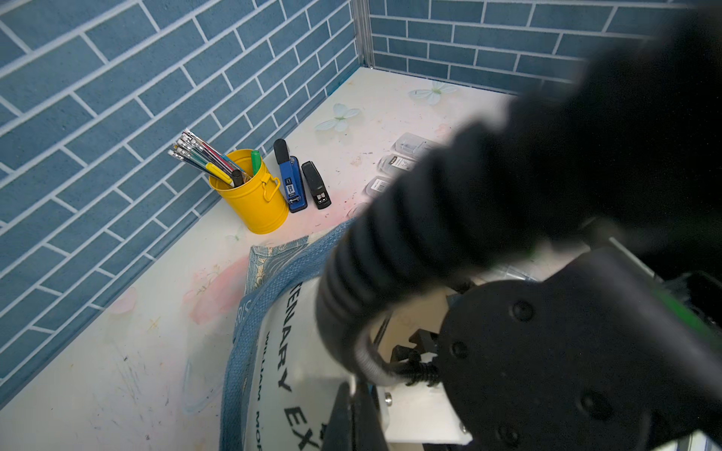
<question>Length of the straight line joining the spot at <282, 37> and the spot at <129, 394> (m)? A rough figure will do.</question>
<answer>Around 0.69 m, point to point.</answer>
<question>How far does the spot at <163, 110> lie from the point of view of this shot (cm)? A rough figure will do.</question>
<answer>Close to 45 cm.</answer>
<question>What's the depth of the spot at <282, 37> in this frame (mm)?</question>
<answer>555 mm or so.</answer>
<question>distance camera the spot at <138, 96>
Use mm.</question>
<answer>414 mm, roughly.</answer>
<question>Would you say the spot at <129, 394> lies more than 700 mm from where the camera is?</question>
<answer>no</answer>
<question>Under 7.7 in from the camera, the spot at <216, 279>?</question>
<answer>no</answer>
